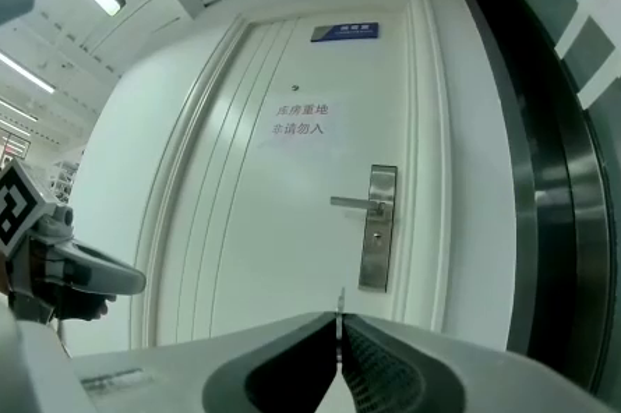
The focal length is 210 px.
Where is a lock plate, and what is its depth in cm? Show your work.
Location: (380, 225)
Endpoints: (372, 291), (385, 166)
Span in the image = √((385 - 372)² + (291 - 166)²) = 126 px
Physical span ≈ 33.0 cm
Depth = focal length × physical span / span in the image = 210 × 33.0 / 126 = 55.0 cm
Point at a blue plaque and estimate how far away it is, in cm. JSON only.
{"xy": [346, 31], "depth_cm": 75.7}
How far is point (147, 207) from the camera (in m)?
0.636
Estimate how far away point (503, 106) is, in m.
0.514
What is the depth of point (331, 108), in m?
0.657
